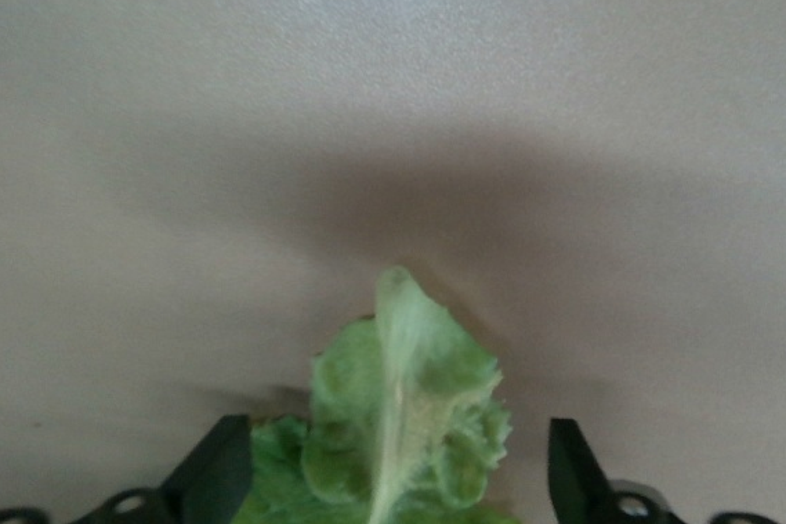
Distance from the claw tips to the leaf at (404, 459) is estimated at 14 millimetres.
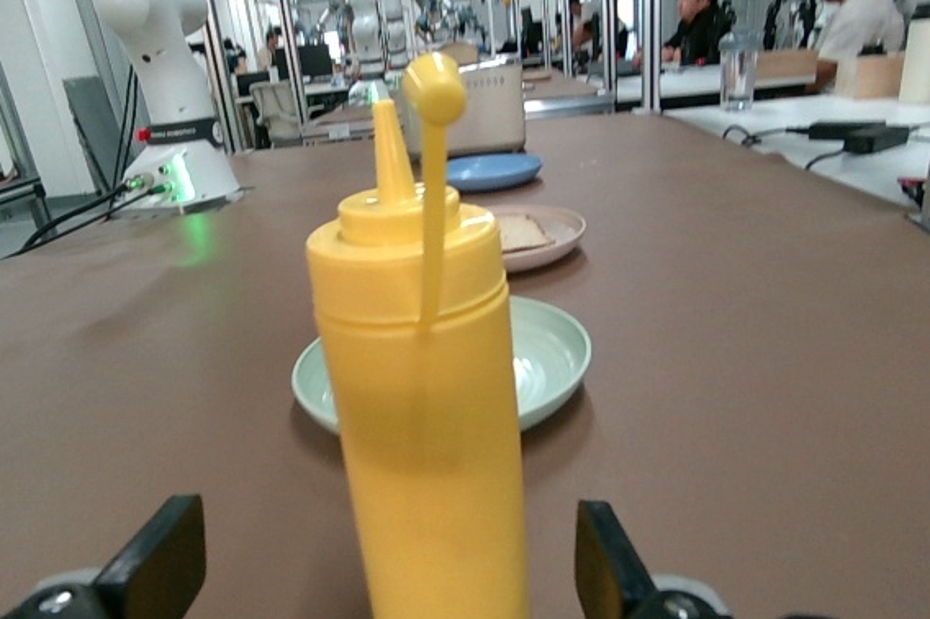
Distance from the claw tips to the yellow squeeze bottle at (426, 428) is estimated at 30 millimetres.
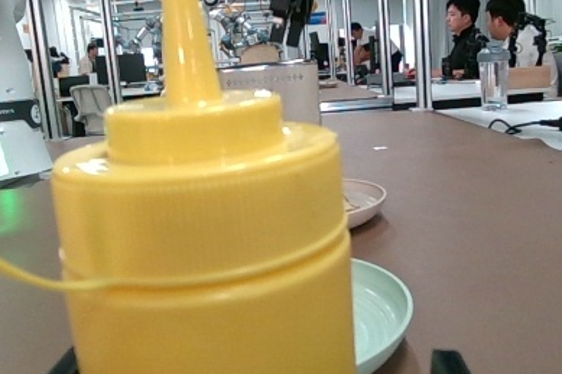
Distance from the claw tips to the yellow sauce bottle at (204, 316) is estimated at 75 millimetres.
